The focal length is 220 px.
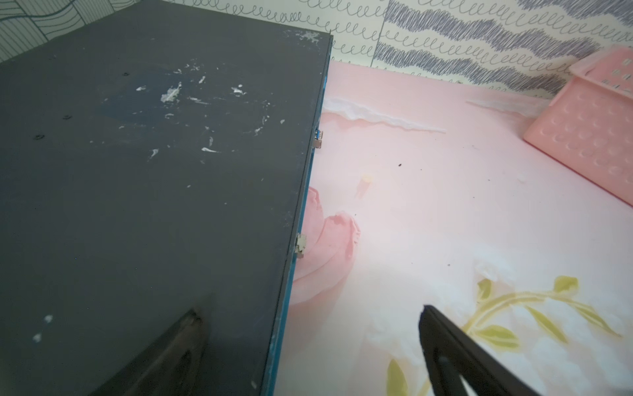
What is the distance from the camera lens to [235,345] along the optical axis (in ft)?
0.313

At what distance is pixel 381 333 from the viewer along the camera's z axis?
0.145 m

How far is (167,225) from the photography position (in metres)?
0.125

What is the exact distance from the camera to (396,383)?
13.0 cm

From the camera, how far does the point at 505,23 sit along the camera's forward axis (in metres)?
0.360

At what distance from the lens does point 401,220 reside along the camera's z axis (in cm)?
20.1

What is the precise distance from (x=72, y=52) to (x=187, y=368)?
313mm

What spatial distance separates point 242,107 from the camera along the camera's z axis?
0.202 meters

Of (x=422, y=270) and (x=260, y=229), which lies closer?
(x=260, y=229)

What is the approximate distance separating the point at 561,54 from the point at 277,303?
59.0cm

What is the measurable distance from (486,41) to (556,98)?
0.181 m

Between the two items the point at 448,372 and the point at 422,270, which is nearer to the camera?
the point at 448,372

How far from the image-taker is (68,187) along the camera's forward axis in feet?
0.431

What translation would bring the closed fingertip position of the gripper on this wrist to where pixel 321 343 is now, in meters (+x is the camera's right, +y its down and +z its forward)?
(0.005, 0.037, 0.042)

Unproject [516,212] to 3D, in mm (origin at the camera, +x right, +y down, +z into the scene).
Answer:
(206, 18, 224)

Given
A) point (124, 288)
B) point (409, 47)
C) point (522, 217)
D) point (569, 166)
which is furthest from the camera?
point (409, 47)

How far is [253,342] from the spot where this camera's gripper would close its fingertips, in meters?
0.028

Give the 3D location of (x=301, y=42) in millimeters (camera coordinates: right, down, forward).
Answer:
(-15, -197, 309)

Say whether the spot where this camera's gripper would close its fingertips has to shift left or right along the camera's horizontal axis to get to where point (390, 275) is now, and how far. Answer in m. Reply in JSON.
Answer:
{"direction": "right", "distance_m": 0.059}

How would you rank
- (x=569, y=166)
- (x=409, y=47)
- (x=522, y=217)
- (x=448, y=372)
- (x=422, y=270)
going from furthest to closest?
(x=409, y=47) > (x=569, y=166) > (x=522, y=217) > (x=422, y=270) > (x=448, y=372)

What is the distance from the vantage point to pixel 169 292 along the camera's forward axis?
103 millimetres

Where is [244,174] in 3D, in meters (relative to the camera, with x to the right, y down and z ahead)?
(-0.048, -0.012, 0.155)

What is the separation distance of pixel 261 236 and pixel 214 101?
0.458ft

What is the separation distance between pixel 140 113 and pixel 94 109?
1.37 inches

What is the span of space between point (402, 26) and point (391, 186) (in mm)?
310

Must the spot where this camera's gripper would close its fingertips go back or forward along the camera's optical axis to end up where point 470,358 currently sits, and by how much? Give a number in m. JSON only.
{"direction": "back", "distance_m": 0.029}

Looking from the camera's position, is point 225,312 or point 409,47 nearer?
point 225,312
